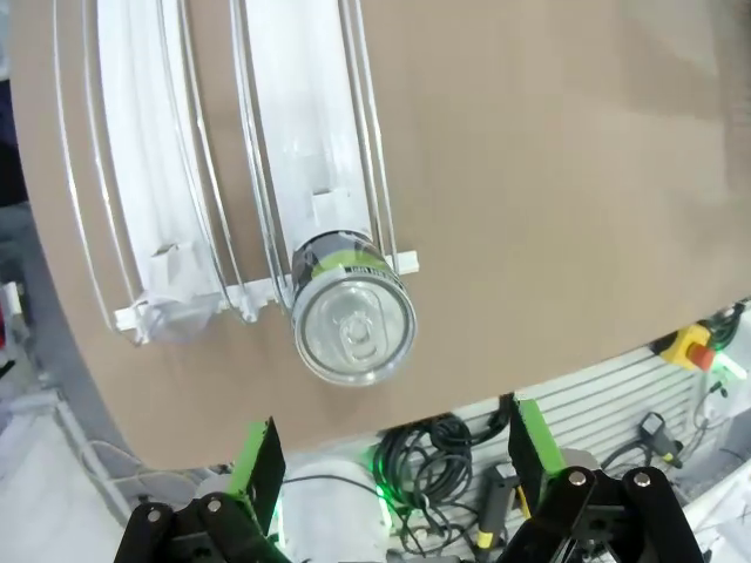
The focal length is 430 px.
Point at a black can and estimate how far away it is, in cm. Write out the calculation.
Location: (352, 323)
Edge pixels: (291, 307), (412, 307)
Span in the image = 412 - 291 = 121 px
True span ≈ 5.3 cm
Depth = focal length * true span / span in the image = 430 * 5.3 / 121 = 18.8 cm
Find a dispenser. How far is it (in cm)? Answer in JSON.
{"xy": [141, 175], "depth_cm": 27.0}
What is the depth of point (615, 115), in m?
0.325
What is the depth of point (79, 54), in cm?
23.0
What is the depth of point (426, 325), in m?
0.361
